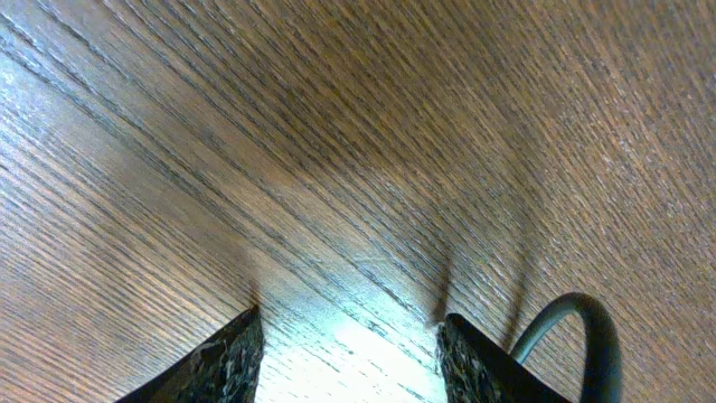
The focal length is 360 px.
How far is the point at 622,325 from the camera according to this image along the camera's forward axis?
0.356 feet

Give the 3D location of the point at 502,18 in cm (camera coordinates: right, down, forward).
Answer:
(3.0, -3.9, 7.6)

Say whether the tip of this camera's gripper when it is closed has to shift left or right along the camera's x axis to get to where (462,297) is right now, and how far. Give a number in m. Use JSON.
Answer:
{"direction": "right", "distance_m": 0.029}

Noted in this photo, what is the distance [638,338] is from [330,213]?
10.4 centimetres

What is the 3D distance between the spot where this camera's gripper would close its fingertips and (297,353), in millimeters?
20

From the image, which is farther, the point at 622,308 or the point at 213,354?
the point at 622,308

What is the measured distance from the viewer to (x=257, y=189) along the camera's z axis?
0.277 ft

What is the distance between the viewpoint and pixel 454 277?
0.318ft

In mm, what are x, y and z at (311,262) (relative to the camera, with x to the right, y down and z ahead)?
(-12, 15, 92)

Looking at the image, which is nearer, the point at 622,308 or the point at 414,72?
the point at 414,72

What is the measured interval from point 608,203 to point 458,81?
52 mm

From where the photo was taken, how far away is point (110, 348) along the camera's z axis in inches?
3.81

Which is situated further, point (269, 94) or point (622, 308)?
point (622, 308)

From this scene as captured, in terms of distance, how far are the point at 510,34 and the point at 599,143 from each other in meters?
0.04

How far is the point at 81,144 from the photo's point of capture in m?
0.08

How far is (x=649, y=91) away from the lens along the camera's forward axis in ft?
0.28

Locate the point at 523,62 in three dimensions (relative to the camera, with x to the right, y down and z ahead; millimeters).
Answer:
(36, -31, 79)

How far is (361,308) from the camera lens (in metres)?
0.10

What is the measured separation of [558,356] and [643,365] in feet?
0.10

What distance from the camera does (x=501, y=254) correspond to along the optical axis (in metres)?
0.10

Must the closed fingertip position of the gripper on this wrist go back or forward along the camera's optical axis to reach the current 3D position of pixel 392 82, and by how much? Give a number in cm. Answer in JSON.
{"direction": "back", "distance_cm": 1.7}

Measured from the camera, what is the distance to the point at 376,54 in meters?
0.08

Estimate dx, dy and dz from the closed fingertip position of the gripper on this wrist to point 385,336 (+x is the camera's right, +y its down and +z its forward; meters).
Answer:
(0.008, 0.004, 0.007)

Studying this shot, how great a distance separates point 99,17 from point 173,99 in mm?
19
